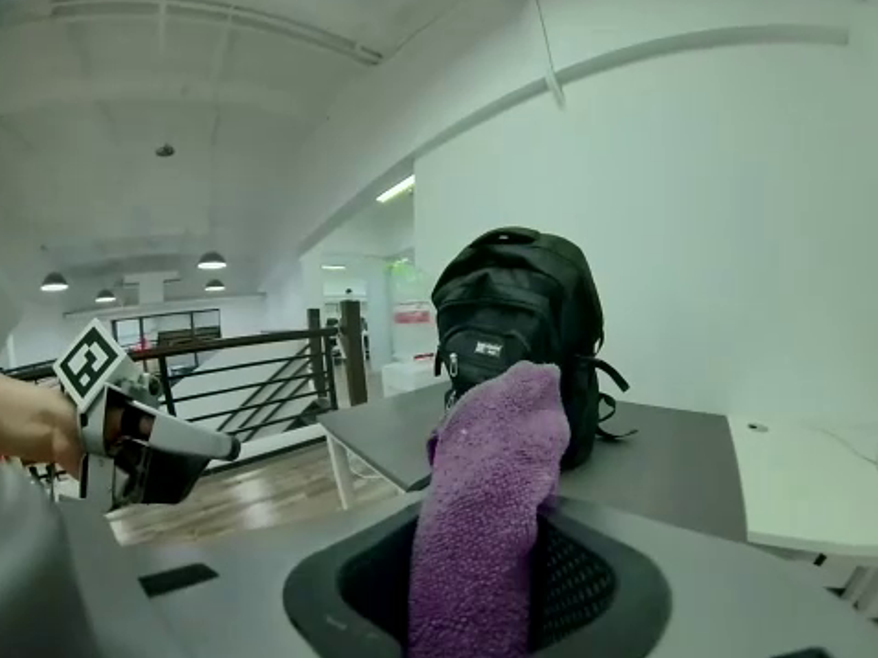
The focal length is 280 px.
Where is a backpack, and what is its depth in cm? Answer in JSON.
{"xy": [520, 324], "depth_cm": 44.7}
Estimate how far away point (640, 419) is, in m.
0.75
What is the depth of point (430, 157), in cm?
149.0
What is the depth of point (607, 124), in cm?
83.5
